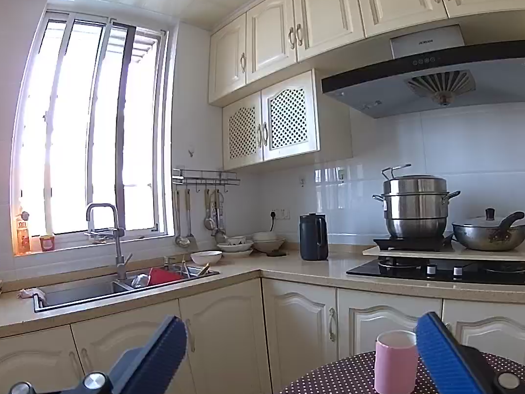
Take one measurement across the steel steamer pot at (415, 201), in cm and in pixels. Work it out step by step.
Real size ~ 28.0 cm
Edges: (398, 237), (423, 175)
Size in the image = sqrt((423 - 398)**2 + (237 - 175)**2) = 67 px
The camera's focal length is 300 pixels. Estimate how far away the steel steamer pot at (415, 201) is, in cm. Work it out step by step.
Depth = focal length * real size / size in the image = 300 * 28.0 / 67 = 125.4 cm
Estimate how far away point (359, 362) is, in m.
0.679
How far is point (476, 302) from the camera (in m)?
0.847
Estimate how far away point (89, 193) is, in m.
1.370
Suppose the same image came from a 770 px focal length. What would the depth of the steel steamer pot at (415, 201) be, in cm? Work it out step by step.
Depth = focal length * real size / size in the image = 770 * 28.0 / 67 = 321.8 cm
